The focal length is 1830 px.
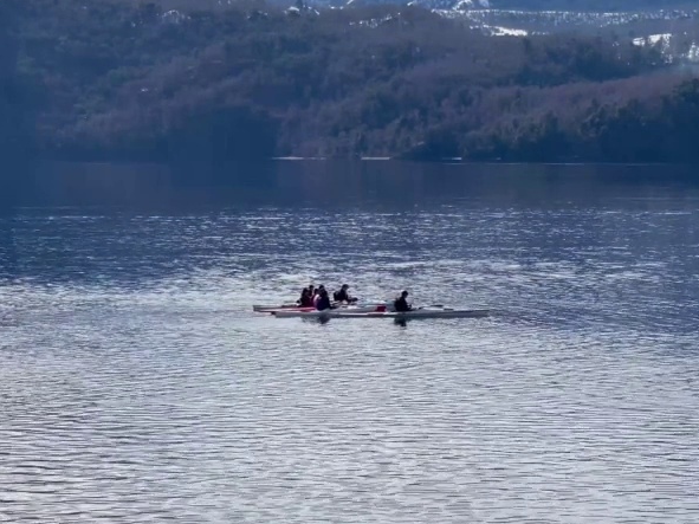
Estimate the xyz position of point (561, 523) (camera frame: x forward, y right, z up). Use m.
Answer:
(64.84, 7.45, -9.21)

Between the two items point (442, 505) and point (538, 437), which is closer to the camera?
point (442, 505)

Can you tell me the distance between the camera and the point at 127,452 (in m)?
76.7

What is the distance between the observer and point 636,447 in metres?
78.1

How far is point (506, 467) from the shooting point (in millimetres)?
73735

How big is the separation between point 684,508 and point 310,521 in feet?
45.1

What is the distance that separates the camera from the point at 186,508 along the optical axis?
219ft

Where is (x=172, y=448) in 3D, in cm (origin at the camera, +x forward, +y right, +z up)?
(7735, -752, -792)

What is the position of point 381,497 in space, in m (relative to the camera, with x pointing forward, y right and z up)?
(68.55, 1.19, -8.80)

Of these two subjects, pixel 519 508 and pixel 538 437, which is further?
pixel 538 437

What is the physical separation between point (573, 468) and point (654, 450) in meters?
5.62

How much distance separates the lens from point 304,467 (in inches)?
2889

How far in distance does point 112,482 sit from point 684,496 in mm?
21812

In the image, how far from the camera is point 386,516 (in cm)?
6561

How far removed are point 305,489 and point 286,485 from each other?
0.95m

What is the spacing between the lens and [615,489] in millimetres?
70065

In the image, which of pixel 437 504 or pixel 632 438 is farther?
pixel 632 438

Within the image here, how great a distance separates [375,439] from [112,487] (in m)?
14.1

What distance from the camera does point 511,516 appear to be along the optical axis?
216 ft

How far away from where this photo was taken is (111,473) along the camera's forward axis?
238 feet

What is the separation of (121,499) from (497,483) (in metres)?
14.5
